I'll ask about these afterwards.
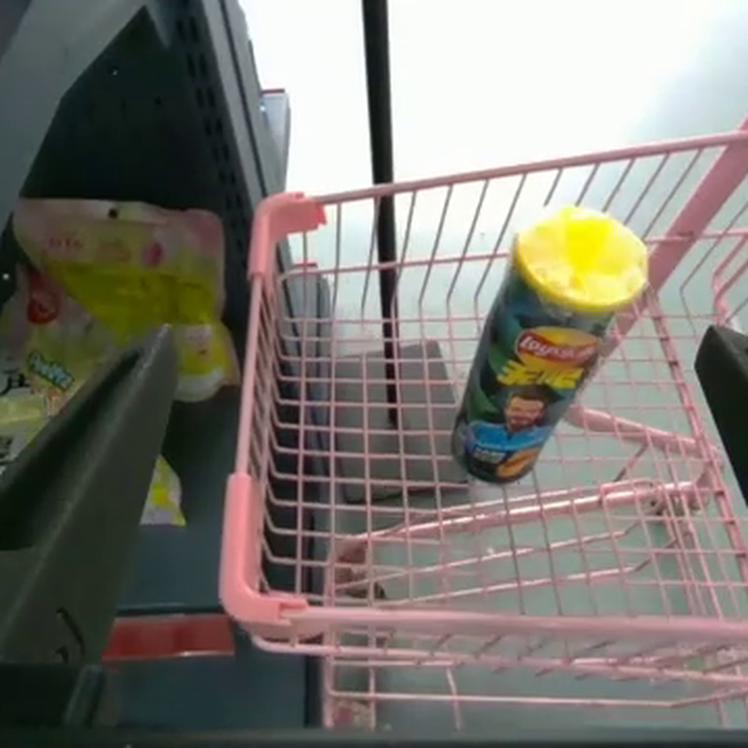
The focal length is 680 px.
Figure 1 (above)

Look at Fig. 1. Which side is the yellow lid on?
Right.
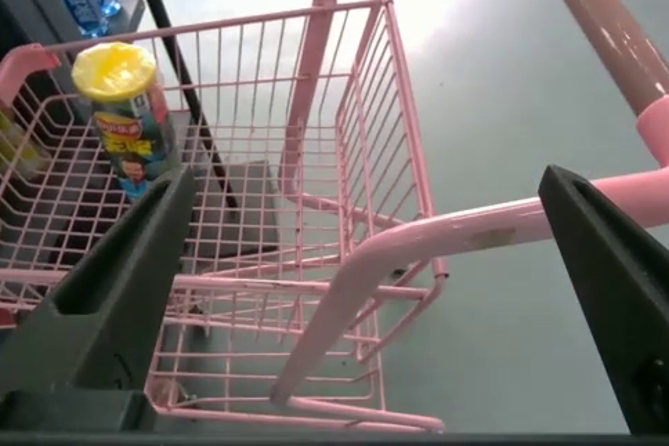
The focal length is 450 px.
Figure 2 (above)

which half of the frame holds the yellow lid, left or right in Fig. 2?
Left.
